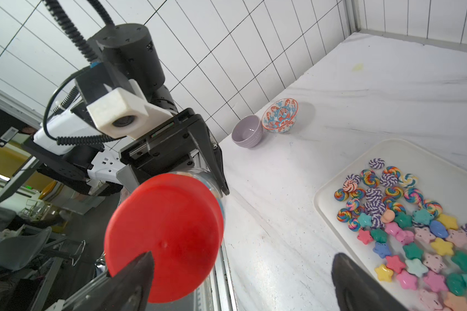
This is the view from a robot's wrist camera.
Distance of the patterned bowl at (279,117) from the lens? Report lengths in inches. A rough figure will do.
25 in
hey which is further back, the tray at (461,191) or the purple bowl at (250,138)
the purple bowl
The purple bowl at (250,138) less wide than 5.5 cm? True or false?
false
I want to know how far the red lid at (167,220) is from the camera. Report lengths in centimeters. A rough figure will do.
10 cm
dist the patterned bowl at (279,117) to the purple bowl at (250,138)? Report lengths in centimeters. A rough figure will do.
13 cm
